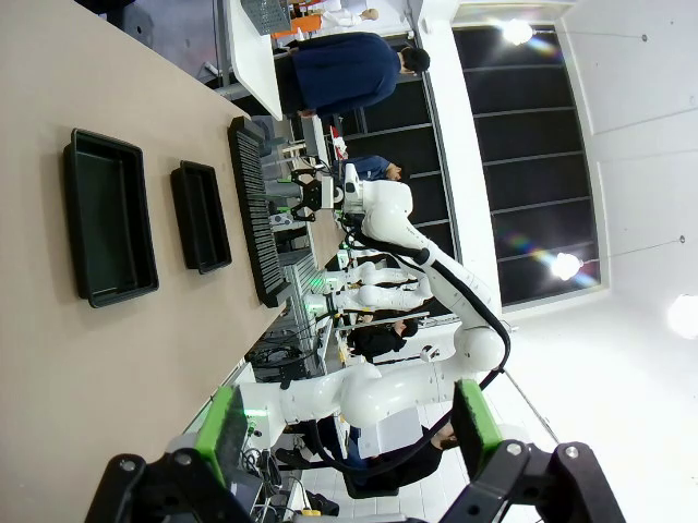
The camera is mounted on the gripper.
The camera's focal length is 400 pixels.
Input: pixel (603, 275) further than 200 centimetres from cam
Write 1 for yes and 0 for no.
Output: 1
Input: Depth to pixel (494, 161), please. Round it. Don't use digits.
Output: Five hundred thirty-five centimetres.
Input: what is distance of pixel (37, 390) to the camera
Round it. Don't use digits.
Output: Twenty-six centimetres.
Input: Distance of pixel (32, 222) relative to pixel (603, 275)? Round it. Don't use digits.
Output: Six hundred seventy-five centimetres.
